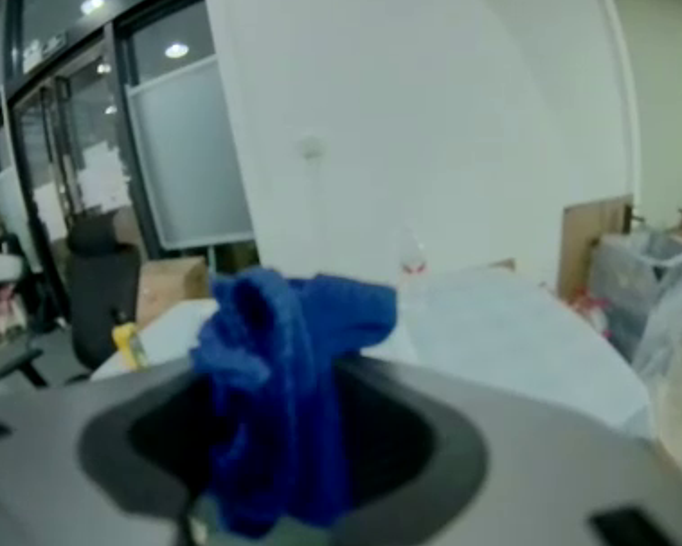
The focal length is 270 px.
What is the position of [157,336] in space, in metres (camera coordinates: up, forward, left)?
(-0.218, 0.716, 0.550)

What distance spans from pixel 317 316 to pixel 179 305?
100.5 cm

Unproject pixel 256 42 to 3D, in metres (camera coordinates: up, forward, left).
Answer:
(1.122, 0.977, 0.369)

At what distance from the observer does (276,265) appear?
1457 mm

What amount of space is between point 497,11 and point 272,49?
1.179m

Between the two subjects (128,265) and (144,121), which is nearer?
(128,265)

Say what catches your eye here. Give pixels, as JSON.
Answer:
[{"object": "bunched blue cloth", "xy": [283, 388]}]

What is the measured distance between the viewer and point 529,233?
1.393 m

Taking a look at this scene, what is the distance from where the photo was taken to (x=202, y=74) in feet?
4.245

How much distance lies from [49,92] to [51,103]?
4.46 inches

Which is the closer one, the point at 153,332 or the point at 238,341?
the point at 238,341

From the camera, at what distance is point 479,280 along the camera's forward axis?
2.669 feet

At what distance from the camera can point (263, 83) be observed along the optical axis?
1.070 metres

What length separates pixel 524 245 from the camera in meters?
1.421

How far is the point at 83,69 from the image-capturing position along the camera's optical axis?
1.132 m

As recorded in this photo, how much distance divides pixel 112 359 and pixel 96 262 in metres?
0.524

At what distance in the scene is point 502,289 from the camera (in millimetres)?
740

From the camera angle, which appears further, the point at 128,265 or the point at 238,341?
the point at 128,265
